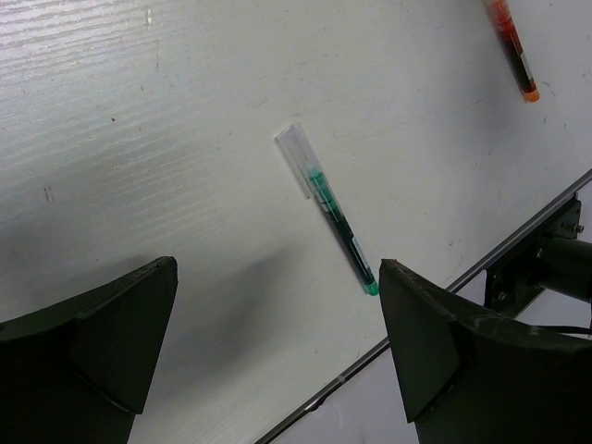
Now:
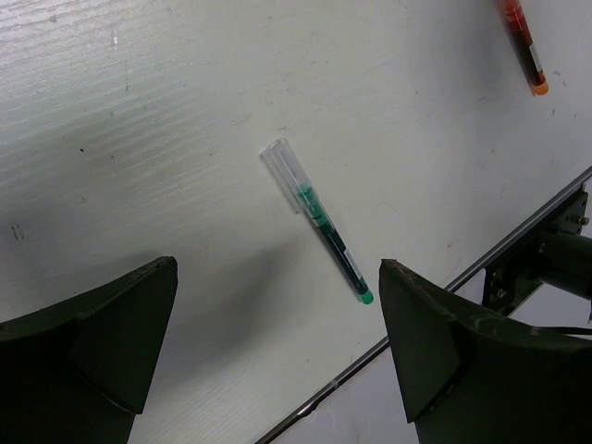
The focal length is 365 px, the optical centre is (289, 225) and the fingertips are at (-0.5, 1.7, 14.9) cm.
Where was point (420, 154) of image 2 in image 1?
[422, 151]
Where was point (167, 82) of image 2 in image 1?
[193, 63]
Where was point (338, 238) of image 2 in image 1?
[346, 225]
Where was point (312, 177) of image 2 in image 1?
[322, 162]
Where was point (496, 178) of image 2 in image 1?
[493, 181]
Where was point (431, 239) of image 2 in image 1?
[434, 235]
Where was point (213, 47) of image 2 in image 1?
[235, 34]
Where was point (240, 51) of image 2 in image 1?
[259, 39]
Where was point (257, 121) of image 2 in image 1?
[273, 106]
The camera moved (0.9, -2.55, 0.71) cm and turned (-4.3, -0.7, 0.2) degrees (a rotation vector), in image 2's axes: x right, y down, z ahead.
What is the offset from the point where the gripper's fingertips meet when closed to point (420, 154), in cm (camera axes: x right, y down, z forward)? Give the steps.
Same point in image 1: (422, 151)
Lens distortion: small
Corrected for the turn = (422, 151) rotated by (4.3, 0.7, -0.2) degrees = (429, 121)
Shift in y = 121 − 154 = -33 px
Pixels from centre = 121 − 225 = -104 px
Depth = (focal length × move down − pixels from centre × move ahead) / shift = (365 × (-2.55) − (-104) × 0.71) / (-33) = (-930.75 − (-73.84)) / (-33) = -856.91 / (-33) = 26.0 cm
Right of the camera = (x − centre x) × depth / focal length = (420 − 289) × 26.0 / 365 = 9.3 cm
Down from the camera = (y − centre y) × depth / focal length = (154 − 225) × 26.0 / 365 = -5.1 cm
From the fingertips = (right, down, depth) − fingertips = (9.3, -5.1, 26.0) − (-0.5, 1.7, 14.9) = (9.8, -6.8, 11.1) cm
Would the fingertips close on that exact spot? no
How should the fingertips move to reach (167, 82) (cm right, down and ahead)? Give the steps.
Same point in image 1: (193, 63)
Lens distortion: small
Corrected for the turn = (193, 63) rotated by (4.3, 0.7, -0.2) degrees = (194, 30)
Shift in y = 30 − 82 = -52 px
Pixels from centre = 30 − 225 = -195 px
Depth = (focal length × move down − pixels from centre × move ahead) / shift = (365 × (-2.55) − (-195) × 0.71) / (-52) = (-930.75 − (-138.45)) / (-52) = -792.3 / (-52) = 15.2 cm
Right of the camera = (x − centre x) × depth / focal length = (167 − 289) × 15.2 / 365 = -5.1 cm
Down from the camera = (y − centre y) × depth / focal length = (82 − 225) × 15.2 / 365 = -6.0 cm
From the fingertips = (right, down, depth) − fingertips = (-5.1, -6.0, 15.2) − (-0.5, 1.7, 14.9) = (-4.6, -7.7, 0.3) cm
Would the fingertips close on that exact spot? no
